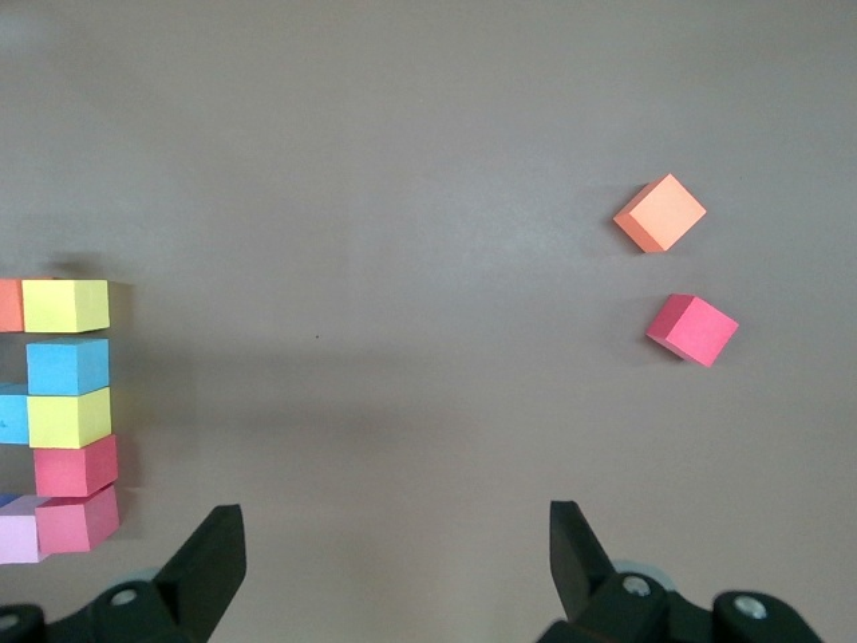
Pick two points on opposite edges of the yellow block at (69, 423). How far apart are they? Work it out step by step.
Physical size ≈ 6.1 cm
Edges: (68, 396), (71, 447)
Size in pixels = √((71 − 68)² + (447 − 396)²) = 51 px
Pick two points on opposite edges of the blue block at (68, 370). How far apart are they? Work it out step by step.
Physical size ≈ 6.8 cm
Edges: (68, 338), (68, 395)
Size in pixels = 395 − 338 = 57 px
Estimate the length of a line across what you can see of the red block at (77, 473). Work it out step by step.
Physical size ≈ 5.7 cm
Edges: (73, 450), (82, 496)
Size in pixels = √((82 − 73)² + (496 − 450)²) = 47 px
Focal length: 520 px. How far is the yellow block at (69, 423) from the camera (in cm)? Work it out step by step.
Depth = focal length × physical size / size in pixels = 520 × 6.1 / 51 = 62.2 cm
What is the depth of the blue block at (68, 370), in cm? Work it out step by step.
Depth = focal length × physical size / size in pixels = 520 × 6.8 / 57 = 62.0 cm
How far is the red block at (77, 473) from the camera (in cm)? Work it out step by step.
Depth = focal length × physical size / size in pixels = 520 × 5.7 / 47 = 63.1 cm
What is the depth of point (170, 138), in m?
0.63
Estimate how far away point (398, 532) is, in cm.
67.7
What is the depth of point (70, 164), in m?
0.64
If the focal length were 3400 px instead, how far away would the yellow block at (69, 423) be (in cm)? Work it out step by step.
Depth = focal length × physical size / size in pixels = 3400 × 6.1 / 51 = 406.7 cm
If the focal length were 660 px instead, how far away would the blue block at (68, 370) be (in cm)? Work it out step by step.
Depth = focal length × physical size / size in pixels = 660 × 6.8 / 57 = 78.7 cm
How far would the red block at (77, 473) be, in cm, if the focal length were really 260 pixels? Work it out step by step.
Depth = focal length × physical size / size in pixels = 260 × 5.7 / 47 = 31.5 cm
